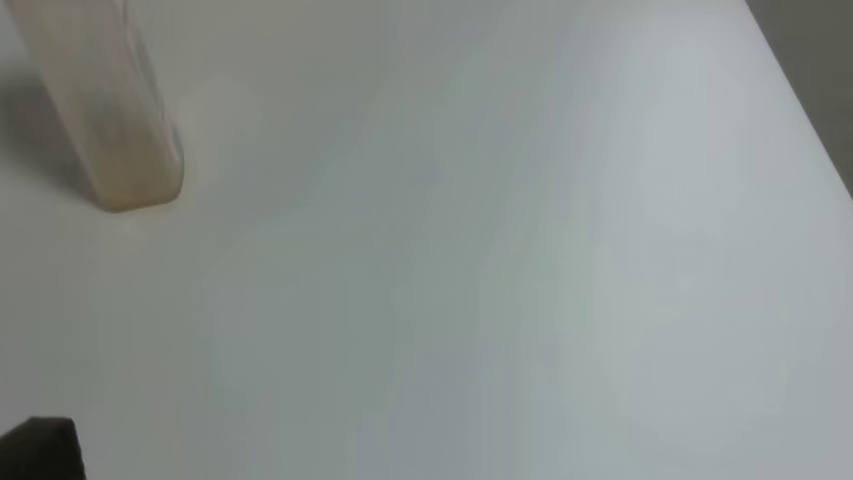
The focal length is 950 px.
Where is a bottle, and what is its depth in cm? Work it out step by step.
Position in the image: (92, 58)
Endpoints: (32, 58), (137, 22)
Span in the image = √((137 - 32)² + (58 - 22)²) = 111 px
True span ≈ 4.6 cm
Depth = focal length × true span / span in the image = 950 × 4.6 / 111 = 39.4 cm
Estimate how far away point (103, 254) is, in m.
0.446
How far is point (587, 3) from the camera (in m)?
0.577
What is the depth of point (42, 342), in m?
0.415
